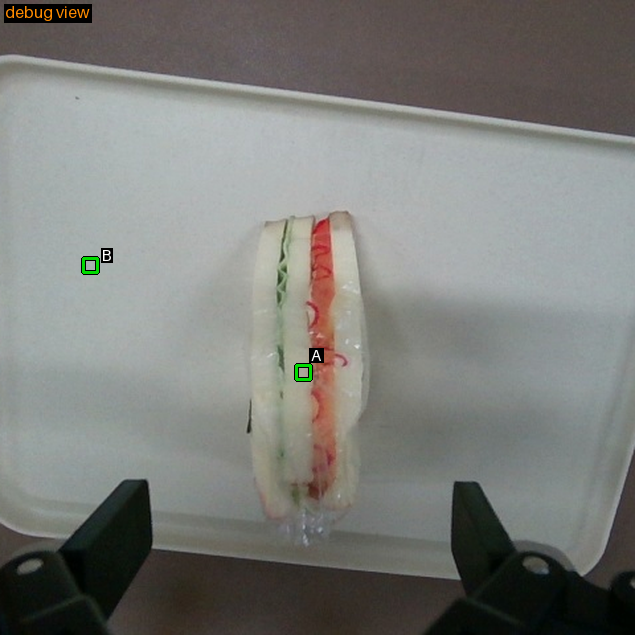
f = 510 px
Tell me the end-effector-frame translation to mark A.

left by 0.4 cm; up by 2.4 cm; forward by 5.5 cm

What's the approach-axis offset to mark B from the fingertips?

12.7 cm

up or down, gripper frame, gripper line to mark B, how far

up by 6.5 cm

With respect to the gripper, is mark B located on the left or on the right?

left

